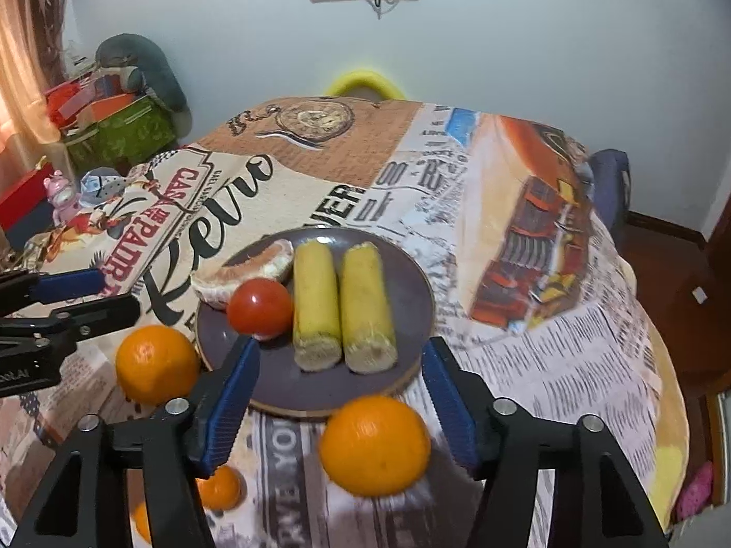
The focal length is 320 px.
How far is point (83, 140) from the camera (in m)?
1.05
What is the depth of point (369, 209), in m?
0.36
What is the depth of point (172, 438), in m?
0.06
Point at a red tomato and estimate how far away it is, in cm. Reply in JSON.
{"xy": [259, 311], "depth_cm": 22.0}
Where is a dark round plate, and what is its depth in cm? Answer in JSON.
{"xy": [285, 391], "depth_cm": 20.6}
